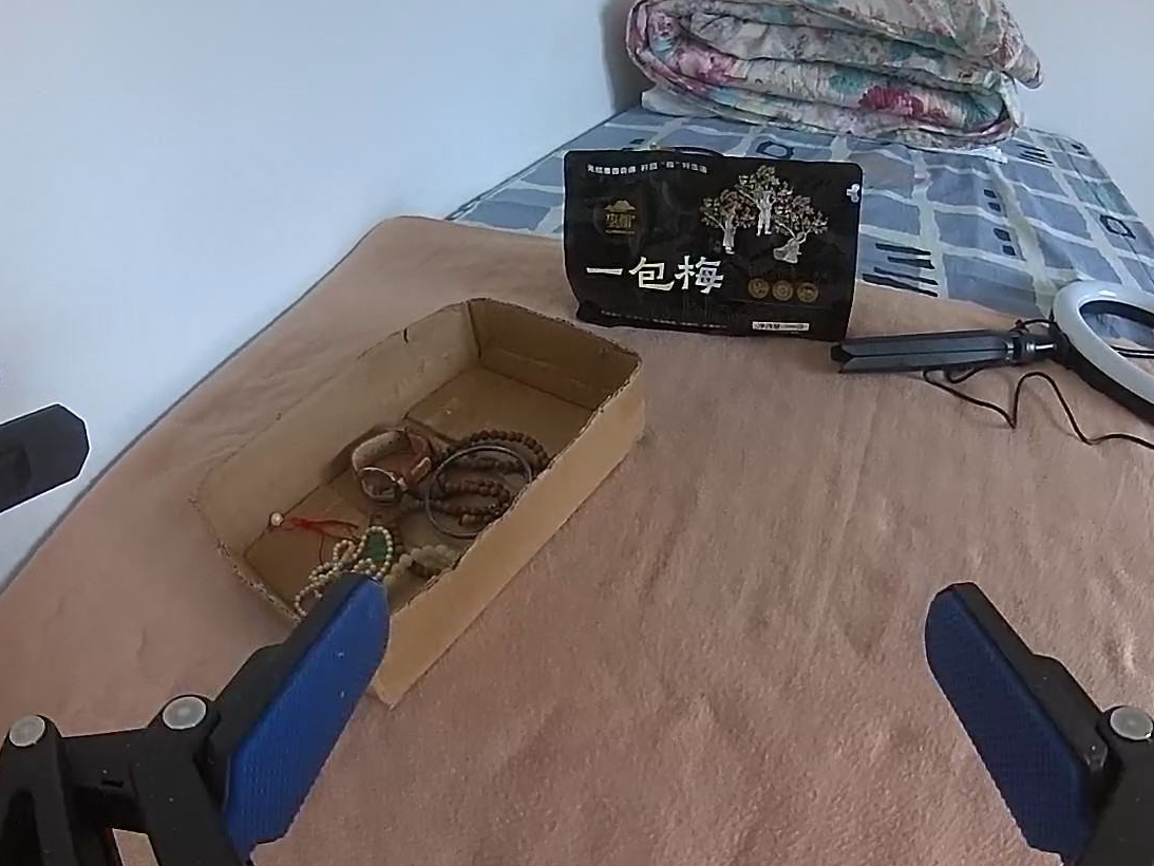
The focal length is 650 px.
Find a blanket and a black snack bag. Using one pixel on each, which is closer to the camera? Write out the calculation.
Blanket: at (859, 48), depth: about 97.6 cm
Black snack bag: at (673, 238), depth: about 50.8 cm
Depths: 50.8 < 97.6
Closer: black snack bag
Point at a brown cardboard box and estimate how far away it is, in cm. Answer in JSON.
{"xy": [478, 362], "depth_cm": 50.2}
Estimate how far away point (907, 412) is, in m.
0.458
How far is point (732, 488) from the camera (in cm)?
40.2
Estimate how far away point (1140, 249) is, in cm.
76.4
